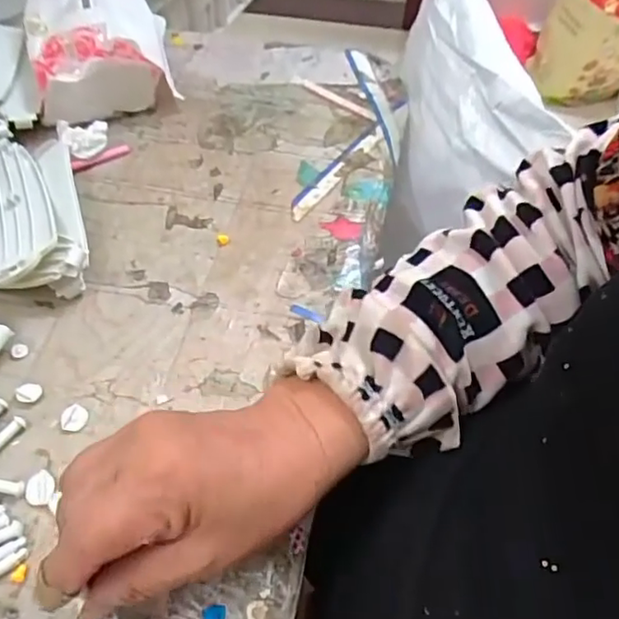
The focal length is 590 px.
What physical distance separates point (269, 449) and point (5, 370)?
0.215 meters

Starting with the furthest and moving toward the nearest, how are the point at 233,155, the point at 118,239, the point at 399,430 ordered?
the point at 233,155 > the point at 118,239 > the point at 399,430

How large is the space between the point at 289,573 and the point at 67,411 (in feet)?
0.523

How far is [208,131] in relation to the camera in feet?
1.657

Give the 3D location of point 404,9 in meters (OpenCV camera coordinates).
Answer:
(0.328, -1.043, 2.141)

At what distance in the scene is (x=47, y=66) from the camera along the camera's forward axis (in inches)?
18.66

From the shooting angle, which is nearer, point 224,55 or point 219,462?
point 219,462

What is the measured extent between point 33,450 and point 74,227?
153mm

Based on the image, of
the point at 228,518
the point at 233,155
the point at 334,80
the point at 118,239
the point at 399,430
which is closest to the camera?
the point at 228,518

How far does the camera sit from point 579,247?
0.946 ft

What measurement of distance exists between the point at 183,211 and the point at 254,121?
0.120 meters

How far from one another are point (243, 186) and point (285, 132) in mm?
74

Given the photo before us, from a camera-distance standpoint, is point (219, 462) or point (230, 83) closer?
point (219, 462)

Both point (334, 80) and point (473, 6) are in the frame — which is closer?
point (473, 6)

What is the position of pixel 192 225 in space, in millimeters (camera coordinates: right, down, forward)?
(-88, -62, 440)

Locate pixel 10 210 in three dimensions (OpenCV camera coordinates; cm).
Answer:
(-21.7, -7.2, 42.1)

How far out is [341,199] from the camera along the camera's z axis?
17.91 inches

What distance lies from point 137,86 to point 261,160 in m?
0.128

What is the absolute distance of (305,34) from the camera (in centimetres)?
212.0

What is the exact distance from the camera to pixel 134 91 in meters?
0.505

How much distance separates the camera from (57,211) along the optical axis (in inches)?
16.03

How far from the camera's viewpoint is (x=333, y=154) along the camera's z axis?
1.602ft

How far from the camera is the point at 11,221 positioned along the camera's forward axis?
41.4 cm
